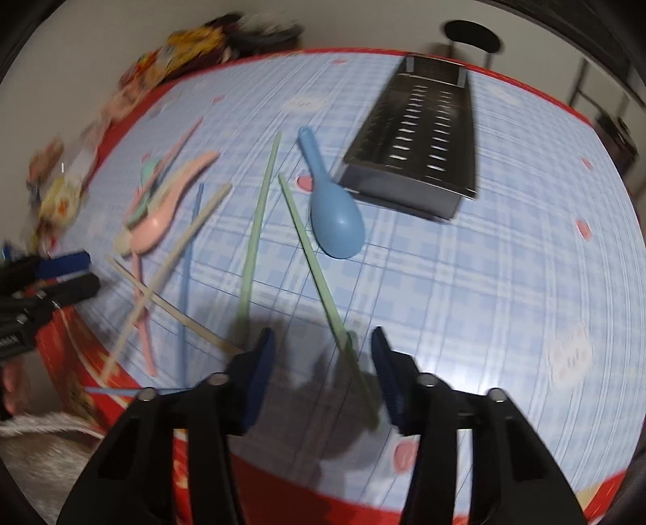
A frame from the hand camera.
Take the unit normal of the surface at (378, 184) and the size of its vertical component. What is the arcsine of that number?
Roughly 4 deg
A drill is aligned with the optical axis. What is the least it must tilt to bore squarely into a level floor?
Roughly 26 deg
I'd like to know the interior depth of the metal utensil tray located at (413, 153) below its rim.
Roughly 40 mm
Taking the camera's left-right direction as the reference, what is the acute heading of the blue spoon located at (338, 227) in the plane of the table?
Roughly 71 deg
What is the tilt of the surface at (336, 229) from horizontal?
Roughly 27 deg
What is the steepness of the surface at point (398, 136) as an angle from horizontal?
Roughly 2 deg
